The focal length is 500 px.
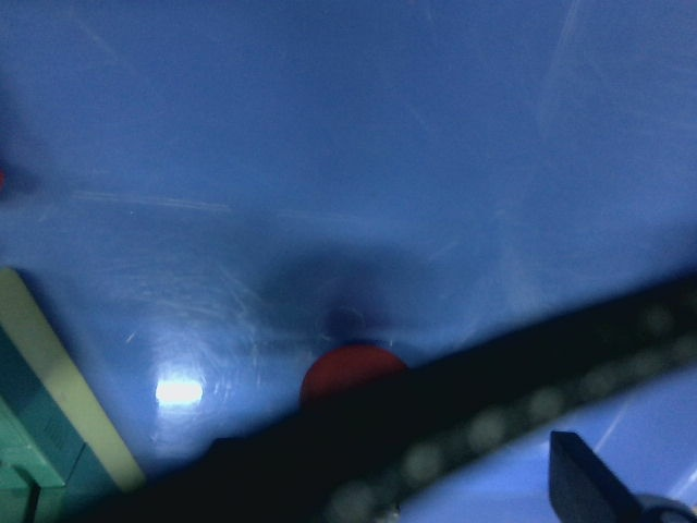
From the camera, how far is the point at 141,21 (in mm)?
108

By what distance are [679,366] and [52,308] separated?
177mm

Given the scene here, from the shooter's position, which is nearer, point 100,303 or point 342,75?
point 342,75

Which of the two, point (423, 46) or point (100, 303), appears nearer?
point (423, 46)

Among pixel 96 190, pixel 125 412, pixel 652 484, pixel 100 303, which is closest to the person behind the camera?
pixel 96 190

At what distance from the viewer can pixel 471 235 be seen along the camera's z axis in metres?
0.145

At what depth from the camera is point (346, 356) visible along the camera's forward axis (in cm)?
16.3

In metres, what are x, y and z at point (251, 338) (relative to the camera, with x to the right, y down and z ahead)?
(-0.034, 0.025, 0.169)

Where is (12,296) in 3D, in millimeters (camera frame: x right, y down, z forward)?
(-98, 10, 146)

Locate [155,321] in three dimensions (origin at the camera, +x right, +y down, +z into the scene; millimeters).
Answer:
(-63, 19, 163)

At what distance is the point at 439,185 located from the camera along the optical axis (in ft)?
0.442

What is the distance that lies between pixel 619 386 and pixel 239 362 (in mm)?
118

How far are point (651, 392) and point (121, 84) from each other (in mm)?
195

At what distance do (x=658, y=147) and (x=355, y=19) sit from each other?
0.274 feet

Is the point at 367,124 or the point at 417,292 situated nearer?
the point at 367,124

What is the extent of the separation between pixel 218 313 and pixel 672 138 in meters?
0.137

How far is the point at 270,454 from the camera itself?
10.9cm

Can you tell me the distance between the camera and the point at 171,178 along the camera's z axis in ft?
0.431

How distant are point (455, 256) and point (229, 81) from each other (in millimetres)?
79

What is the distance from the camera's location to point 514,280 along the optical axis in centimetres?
15.6

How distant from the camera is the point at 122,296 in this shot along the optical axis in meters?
0.156

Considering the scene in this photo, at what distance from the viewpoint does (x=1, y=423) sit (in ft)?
0.474

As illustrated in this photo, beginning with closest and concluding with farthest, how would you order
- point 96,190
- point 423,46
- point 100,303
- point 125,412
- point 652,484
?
point 423,46 → point 96,190 → point 100,303 → point 125,412 → point 652,484
